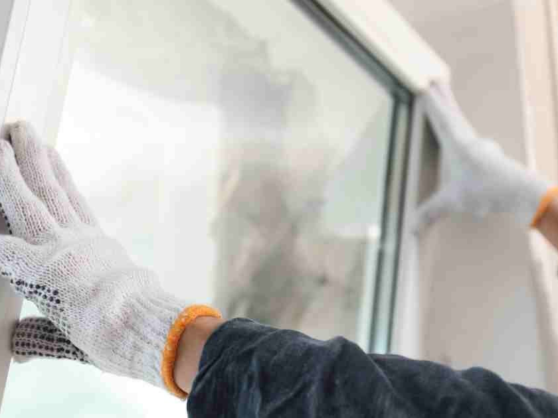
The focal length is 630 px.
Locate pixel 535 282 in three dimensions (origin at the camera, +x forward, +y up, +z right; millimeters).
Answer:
(983, -114, 394)

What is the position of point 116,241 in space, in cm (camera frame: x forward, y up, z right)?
(52, -3, -14)

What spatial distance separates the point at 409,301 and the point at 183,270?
1.67 feet

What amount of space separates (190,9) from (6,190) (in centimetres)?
38

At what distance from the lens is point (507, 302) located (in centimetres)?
104

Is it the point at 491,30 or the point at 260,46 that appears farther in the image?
the point at 491,30

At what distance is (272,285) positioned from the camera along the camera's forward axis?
0.87 meters

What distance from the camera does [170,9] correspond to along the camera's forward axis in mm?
726

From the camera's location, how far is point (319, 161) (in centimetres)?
99

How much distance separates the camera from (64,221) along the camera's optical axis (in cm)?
50

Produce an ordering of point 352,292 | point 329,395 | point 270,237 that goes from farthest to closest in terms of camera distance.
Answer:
point 352,292 → point 270,237 → point 329,395

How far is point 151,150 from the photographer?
27.1 inches

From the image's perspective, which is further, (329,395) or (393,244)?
(393,244)

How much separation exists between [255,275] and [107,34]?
0.36 metres

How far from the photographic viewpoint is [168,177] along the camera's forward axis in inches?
28.0

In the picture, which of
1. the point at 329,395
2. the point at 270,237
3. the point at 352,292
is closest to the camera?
the point at 329,395

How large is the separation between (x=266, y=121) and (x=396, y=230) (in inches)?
15.7

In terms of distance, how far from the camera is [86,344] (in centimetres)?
46

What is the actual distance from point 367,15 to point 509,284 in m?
0.49

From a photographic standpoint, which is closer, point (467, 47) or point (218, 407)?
point (218, 407)

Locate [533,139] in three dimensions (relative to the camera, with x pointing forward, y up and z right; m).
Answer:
(1.11, 0.12, 0.44)

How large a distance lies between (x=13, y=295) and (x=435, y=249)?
0.79 metres

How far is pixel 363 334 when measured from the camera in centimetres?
106
